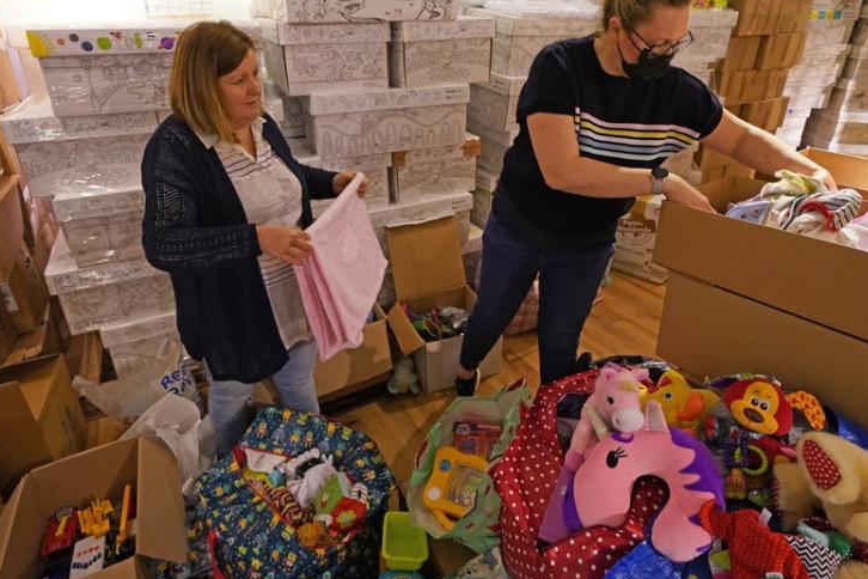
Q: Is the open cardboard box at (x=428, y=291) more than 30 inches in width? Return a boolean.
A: false
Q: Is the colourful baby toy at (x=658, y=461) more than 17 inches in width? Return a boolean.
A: false
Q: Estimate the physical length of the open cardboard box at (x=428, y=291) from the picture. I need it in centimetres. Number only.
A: 63.5
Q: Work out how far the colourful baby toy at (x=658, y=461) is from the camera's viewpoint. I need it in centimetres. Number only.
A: 113.0
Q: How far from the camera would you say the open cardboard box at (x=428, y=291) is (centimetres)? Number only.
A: 242.2
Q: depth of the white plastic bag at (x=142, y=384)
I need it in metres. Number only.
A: 2.011
